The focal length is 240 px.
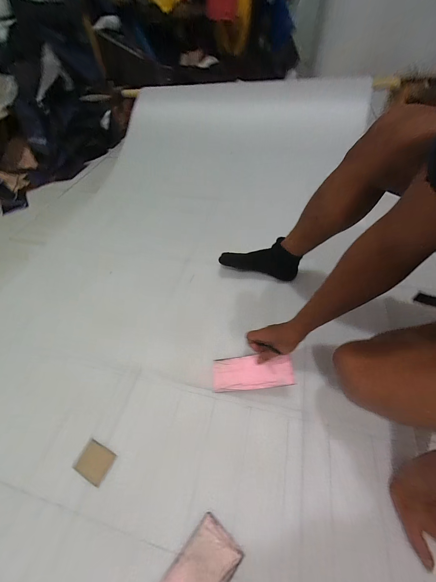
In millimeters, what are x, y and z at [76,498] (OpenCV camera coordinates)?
(-270, 397, 459)

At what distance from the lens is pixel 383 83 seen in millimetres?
1168

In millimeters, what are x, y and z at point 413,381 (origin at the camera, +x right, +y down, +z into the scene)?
(282, 130, 346)

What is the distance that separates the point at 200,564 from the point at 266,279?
2.045 ft

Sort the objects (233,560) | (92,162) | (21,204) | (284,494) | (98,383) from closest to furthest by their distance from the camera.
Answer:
1. (233,560)
2. (284,494)
3. (98,383)
4. (21,204)
5. (92,162)

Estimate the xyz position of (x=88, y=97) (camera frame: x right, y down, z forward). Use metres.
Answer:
(-0.723, -1.086, 1.347)

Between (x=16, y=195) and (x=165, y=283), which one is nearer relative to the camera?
(x=165, y=283)

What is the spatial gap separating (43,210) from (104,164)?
0.562 metres

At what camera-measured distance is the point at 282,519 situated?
0.424 metres

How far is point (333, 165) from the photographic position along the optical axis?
1702mm

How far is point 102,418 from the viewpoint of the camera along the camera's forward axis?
536mm

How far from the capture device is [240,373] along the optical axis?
1.845 ft

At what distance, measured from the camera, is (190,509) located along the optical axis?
43.2 centimetres

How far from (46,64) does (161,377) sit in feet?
5.519

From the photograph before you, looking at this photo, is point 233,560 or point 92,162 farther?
point 92,162

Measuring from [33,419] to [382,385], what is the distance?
0.688m

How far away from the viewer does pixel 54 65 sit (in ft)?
4.116

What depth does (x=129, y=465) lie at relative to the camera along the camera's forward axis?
48.2 cm

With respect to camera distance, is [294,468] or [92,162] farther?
[92,162]

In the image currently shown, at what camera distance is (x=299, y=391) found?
543 millimetres

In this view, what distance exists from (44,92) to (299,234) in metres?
1.566

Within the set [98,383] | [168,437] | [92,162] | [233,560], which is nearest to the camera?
[233,560]

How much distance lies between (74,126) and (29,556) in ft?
5.669
